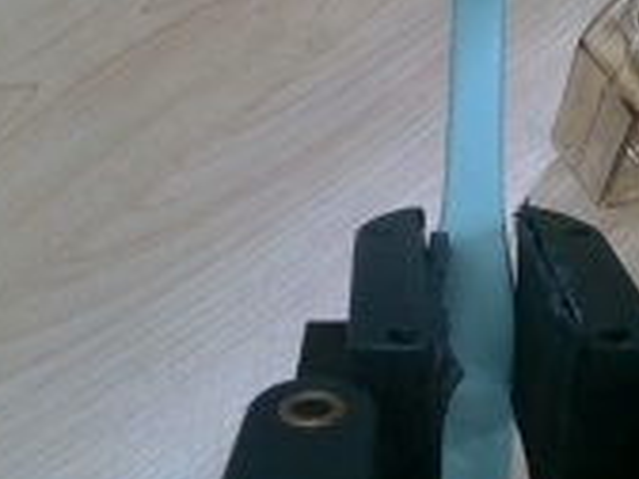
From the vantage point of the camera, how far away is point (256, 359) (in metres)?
0.218

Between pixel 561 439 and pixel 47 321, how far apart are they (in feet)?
0.570

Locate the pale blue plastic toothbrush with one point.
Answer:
[477,77]

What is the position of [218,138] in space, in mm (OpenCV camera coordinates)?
(-28, -29, 238)

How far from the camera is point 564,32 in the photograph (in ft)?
0.791

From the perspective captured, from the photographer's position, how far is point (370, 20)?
24.6cm

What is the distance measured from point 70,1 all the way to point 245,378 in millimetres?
127

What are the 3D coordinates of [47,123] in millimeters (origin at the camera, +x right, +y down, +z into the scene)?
(-77, -33, 243)

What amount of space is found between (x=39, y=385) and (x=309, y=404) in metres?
0.164

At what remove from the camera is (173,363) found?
8.63 inches

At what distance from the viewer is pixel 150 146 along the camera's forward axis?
9.39 inches

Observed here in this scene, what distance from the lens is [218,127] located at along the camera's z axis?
0.239 m

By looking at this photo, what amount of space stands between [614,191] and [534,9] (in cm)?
7.4

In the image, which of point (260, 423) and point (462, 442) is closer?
point (260, 423)

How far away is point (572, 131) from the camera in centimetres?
18.7

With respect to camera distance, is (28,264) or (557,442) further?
(28,264)

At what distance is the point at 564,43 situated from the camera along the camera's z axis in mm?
240
